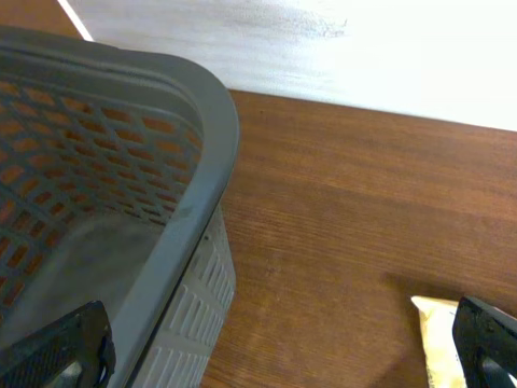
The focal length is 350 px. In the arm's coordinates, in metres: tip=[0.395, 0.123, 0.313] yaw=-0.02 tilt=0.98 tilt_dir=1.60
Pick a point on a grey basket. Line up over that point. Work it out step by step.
Grey basket: at (112, 160)
Spot straight below the gripper: (305, 377)
Error right in the image ≈ -0.168 m
Error up in the image ≈ 0.167 m
Image right, in the arm's axes = (cos(yaw), sin(yaw)) = (cos(-0.02), sin(-0.02)) = (1.000, -0.020)
Image up, in the arm's axes = (-sin(yaw), cos(yaw)) = (0.020, 1.000)
Move = error right × image right + error up × image up = -0.168 × (1.000, -0.020) + 0.167 × (0.020, 1.000) = (-0.165, 0.170) m
Goal = tip + move = (0.395, 0.123) + (-0.165, 0.170) = (0.230, 0.293) m
Distance to move = √((-0.165)² + 0.170²) = 0.237 m
Lined up before moving (within 0.02 m)? 0.237 ≥ 0.02, so no
